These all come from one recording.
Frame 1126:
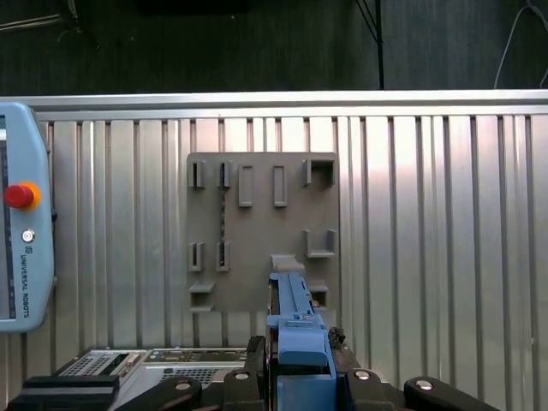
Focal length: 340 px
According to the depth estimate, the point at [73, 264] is 463 millimetres from the camera.
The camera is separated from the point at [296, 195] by 462 millimetres.
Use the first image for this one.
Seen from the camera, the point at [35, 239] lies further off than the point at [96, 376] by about 86 millimetres.
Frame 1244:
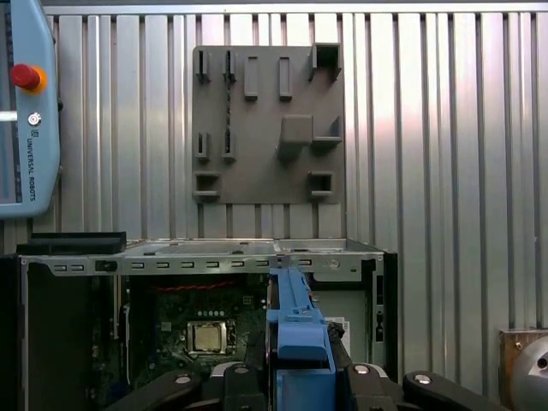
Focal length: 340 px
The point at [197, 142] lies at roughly 442 millimetres from the camera.
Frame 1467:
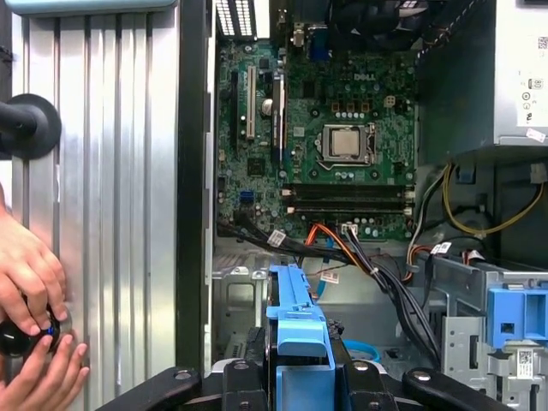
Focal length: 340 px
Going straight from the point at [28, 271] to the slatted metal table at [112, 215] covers 111 millimetres.
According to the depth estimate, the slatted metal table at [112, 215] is 437 millimetres from the camera.
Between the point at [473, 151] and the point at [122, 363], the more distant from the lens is the point at [122, 363].
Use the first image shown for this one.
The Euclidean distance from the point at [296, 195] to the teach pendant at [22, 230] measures 353 millimetres.
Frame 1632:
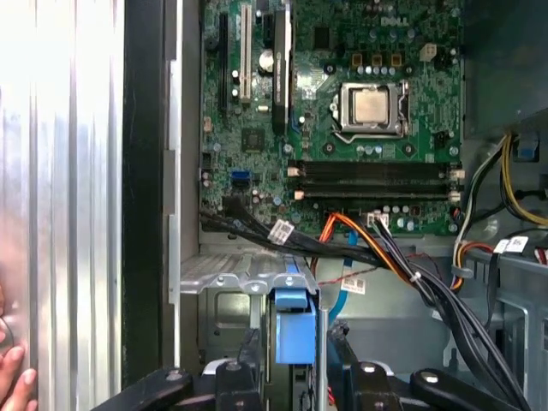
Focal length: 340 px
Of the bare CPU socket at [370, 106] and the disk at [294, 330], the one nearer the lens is the disk.
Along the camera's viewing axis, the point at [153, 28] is 162 millimetres out.
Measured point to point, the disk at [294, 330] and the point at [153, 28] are 167 millimetres apart.
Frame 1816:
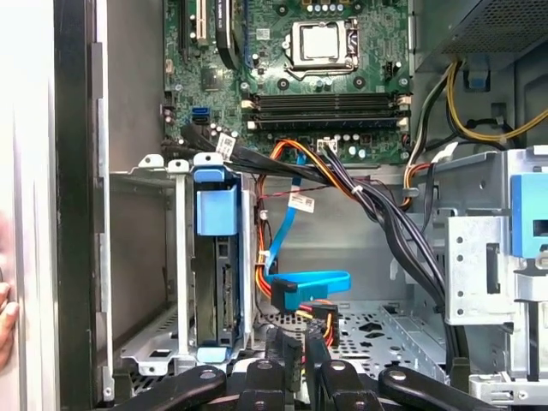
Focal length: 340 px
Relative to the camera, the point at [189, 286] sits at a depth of 207 millimetres.
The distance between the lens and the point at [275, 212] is 350 millimetres.
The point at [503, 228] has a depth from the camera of 187 millimetres.
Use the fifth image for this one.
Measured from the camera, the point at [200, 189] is 203 millimetres away.
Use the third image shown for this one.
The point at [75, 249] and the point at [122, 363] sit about 162 millimetres from each other.
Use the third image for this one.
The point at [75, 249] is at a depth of 438 millimetres.
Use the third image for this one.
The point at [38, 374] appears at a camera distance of 395 millimetres.
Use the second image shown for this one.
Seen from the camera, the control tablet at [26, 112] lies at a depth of 423 millimetres.
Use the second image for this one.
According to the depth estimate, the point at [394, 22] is 481 millimetres from the camera.
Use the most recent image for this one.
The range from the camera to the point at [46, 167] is 364 millimetres.
